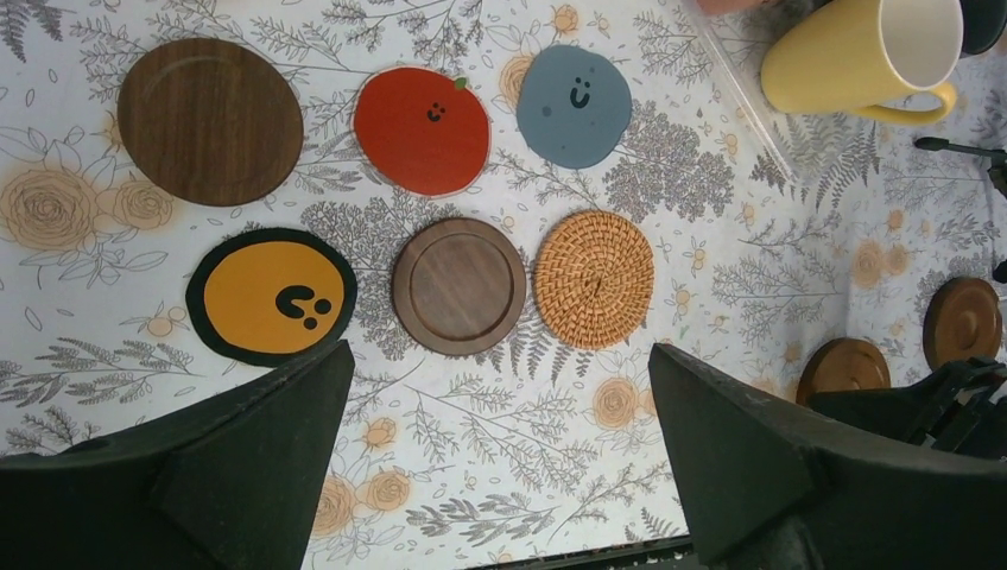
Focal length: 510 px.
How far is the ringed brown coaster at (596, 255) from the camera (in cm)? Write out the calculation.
Physical size ≈ 9.8 cm
Opposite edges: (594, 211), (594, 348)
Apparent size = 348 - 211 = 137 px
Distance from the camera = focal length · physical size / apparent size = 510 · 9.8 / 137 = 36.5 cm
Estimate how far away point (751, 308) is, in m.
0.43
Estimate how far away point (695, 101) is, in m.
0.39
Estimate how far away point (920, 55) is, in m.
0.35
